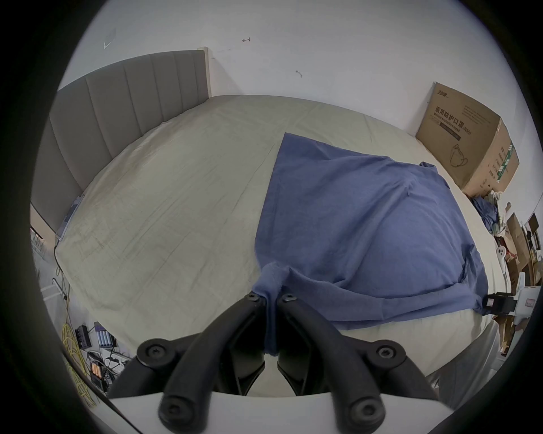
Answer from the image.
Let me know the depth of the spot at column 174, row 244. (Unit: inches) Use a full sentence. Along the camera's viewing axis, the spot at column 174, row 244 is 7.4 in out.
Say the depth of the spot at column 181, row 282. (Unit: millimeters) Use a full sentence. The spot at column 181, row 282 is at a depth of 158 mm.
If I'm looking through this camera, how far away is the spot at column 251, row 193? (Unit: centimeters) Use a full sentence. The range from the camera to the spot at column 251, row 193 is 25.4 cm.
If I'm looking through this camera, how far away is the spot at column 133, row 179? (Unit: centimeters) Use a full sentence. Measured from the camera, the spot at column 133, row 179 is 27.7 cm away.
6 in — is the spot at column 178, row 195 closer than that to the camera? No
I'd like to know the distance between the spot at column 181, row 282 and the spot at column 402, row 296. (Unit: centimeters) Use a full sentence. A straight line from the spot at column 181, row 282 to the spot at column 402, row 296 would be 27.9 cm long.
